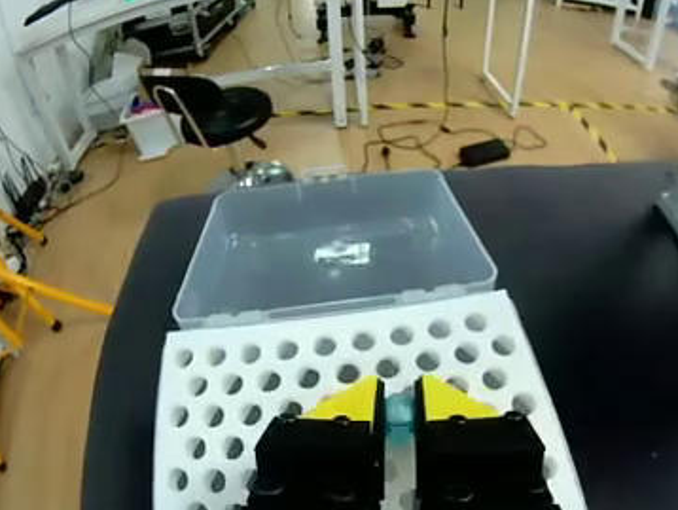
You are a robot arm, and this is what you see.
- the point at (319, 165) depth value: 5.2 feet
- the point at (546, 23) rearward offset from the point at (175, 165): 3.1 feet
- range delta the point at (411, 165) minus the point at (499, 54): -2.2 feet
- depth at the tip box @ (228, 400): 0.4 feet
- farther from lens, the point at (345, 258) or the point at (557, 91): the point at (557, 91)
